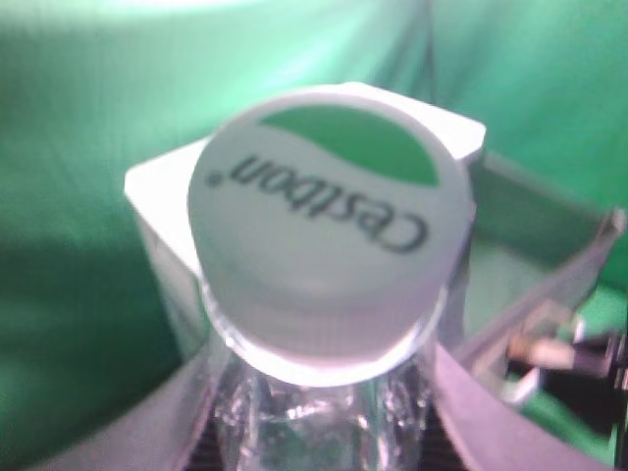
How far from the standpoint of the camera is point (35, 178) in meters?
0.498

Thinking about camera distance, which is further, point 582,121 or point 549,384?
point 582,121

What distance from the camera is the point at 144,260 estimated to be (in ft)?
2.029

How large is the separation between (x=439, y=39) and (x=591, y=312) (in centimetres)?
46.7

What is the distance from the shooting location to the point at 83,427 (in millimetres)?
639

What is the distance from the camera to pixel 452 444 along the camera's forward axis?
0.225ft

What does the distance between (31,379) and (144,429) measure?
64.6cm

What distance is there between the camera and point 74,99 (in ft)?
1.573

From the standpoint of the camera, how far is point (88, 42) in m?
0.463

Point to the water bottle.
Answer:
(324,413)

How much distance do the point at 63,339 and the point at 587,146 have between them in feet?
2.623

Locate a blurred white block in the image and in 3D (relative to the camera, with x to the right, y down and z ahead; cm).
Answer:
(158, 187), at (-15.9, -3.2, 49.3)

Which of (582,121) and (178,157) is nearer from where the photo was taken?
(178,157)

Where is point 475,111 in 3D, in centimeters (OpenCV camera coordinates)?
(26.4, -17.7, 79.3)

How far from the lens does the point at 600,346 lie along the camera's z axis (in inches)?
16.14

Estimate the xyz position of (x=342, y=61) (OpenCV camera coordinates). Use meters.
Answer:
(0.038, -0.210, 0.643)

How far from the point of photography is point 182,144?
22.27 inches

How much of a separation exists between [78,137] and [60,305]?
0.213 m

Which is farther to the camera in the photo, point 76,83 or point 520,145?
point 520,145
